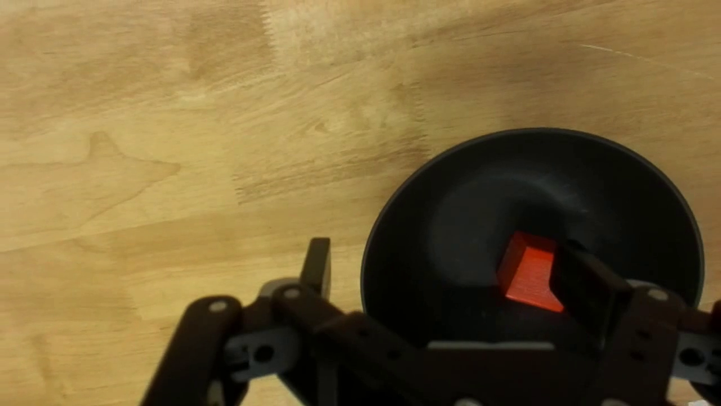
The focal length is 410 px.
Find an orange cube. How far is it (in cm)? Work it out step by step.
Pixel: (535, 273)
Endpoints: (527, 304), (545, 238)
Size in the image = √((545 − 527)² + (304 − 238)²) = 68 px
Real size ≈ 4.2 cm
Distance from the camera = focal length × real size ÷ size in the image = 410 × 4.2 ÷ 68 = 25.3 cm
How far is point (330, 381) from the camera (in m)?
0.097
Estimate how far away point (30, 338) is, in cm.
35.2
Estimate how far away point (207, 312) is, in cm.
10.4
